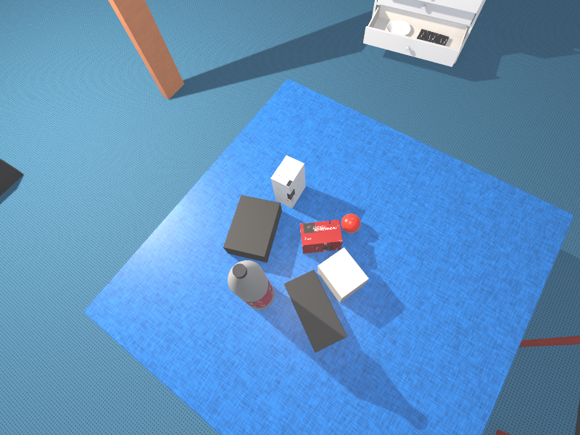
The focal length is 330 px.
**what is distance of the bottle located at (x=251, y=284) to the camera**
747 millimetres.

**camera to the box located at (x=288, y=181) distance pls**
970 millimetres.

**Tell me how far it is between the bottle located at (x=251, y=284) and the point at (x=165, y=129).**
1651 millimetres.

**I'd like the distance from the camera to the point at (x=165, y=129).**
2070 millimetres.

